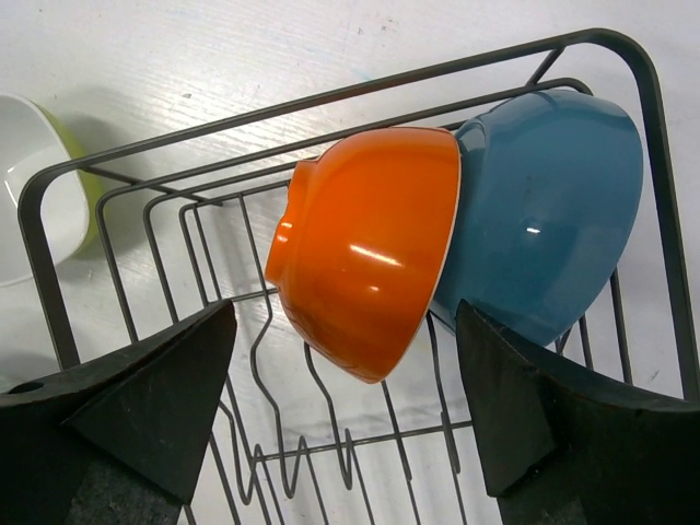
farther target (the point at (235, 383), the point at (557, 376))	The point at (235, 383)
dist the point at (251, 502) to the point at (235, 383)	0.10 m
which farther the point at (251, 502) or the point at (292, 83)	The point at (251, 502)
